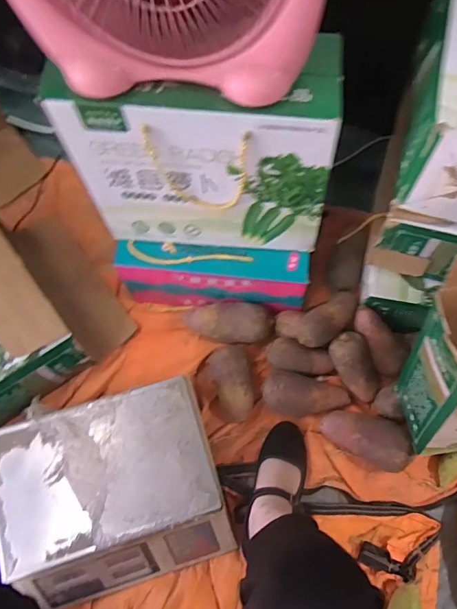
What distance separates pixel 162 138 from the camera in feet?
2.01

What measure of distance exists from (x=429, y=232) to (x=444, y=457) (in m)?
0.40

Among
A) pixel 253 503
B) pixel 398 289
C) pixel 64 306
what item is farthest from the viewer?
pixel 64 306

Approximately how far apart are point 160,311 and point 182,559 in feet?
1.56

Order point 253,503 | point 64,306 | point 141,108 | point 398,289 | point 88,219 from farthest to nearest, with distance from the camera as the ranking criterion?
point 88,219 > point 64,306 > point 398,289 > point 253,503 > point 141,108

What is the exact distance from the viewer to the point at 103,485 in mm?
662

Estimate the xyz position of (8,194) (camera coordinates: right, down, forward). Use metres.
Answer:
(-0.510, -0.239, 1.142)

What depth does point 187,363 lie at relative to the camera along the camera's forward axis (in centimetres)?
84.6

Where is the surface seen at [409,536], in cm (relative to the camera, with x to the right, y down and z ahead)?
(31.9, 41.2, 66.6)

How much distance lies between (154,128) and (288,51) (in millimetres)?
185

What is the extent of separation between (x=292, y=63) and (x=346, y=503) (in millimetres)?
664

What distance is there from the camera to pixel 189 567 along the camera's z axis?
0.68 meters

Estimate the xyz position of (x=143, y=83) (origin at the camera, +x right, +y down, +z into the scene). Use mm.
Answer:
(-97, -254, 584)

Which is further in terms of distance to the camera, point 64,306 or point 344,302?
point 64,306

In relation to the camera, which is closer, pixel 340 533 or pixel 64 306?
pixel 340 533

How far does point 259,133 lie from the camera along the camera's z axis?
0.58 metres

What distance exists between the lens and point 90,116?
0.60 metres

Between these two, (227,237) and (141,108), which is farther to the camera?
(227,237)

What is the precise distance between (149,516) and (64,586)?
189 millimetres

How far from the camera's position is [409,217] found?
0.62 m

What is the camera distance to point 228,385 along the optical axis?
0.75m

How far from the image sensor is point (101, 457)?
0.68m

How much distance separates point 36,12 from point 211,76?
181mm
